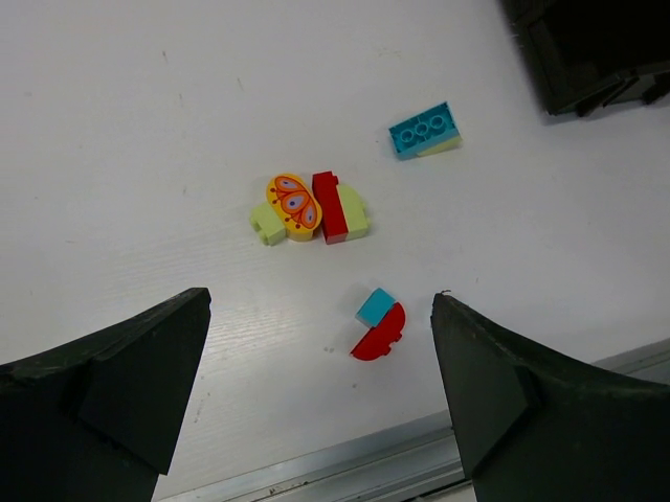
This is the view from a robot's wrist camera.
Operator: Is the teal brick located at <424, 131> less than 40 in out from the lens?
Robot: Yes
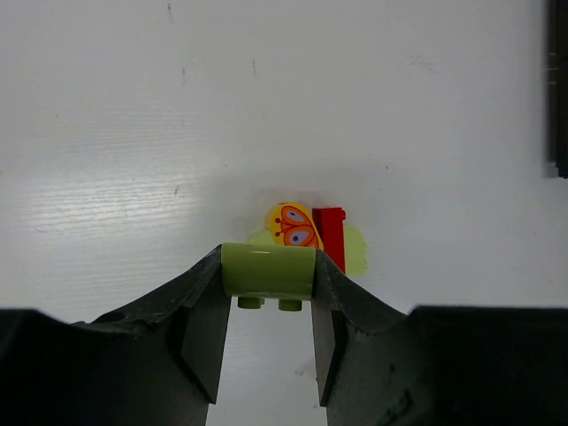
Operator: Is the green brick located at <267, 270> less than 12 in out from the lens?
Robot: Yes
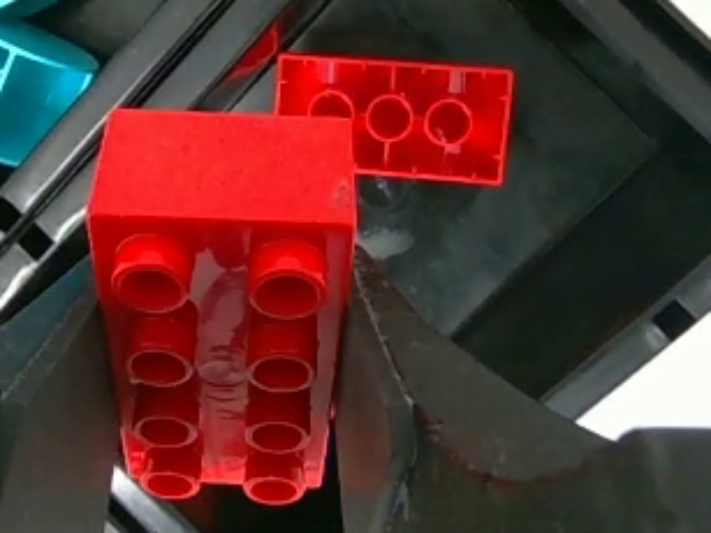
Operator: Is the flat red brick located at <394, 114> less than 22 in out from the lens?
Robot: Yes
